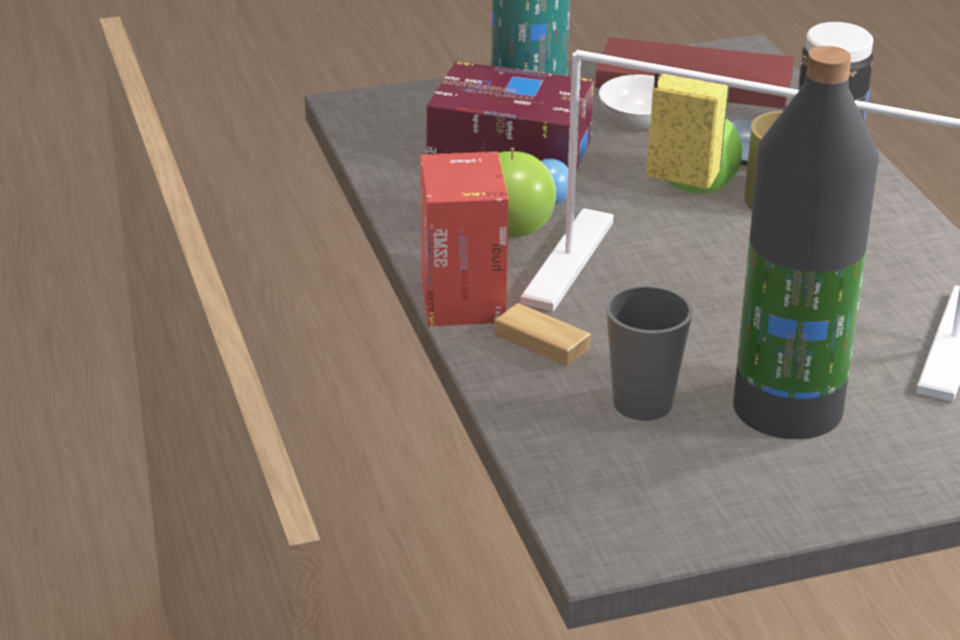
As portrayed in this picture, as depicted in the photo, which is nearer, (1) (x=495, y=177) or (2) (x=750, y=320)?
(2) (x=750, y=320)

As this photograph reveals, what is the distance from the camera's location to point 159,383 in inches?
75.87

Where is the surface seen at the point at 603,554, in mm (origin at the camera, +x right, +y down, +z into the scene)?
(89, 170, 1423)

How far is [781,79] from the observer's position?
6.600 ft

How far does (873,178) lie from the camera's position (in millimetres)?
1435

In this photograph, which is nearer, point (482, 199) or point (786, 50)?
point (482, 199)

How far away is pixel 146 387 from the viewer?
2.071 meters

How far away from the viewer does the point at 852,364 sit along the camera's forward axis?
162.6cm

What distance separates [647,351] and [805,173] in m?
0.194

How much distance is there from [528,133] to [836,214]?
1.564 ft

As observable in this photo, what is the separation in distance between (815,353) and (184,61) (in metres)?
2.230

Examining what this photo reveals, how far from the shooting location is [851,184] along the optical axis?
55.79 inches

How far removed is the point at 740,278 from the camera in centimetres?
173.5

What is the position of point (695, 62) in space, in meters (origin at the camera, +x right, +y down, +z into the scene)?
(0.224, -0.267, 2.042)

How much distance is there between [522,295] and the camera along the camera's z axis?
5.541ft

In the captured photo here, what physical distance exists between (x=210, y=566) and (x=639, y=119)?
0.603 meters

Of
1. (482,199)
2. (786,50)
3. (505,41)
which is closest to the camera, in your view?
(482,199)
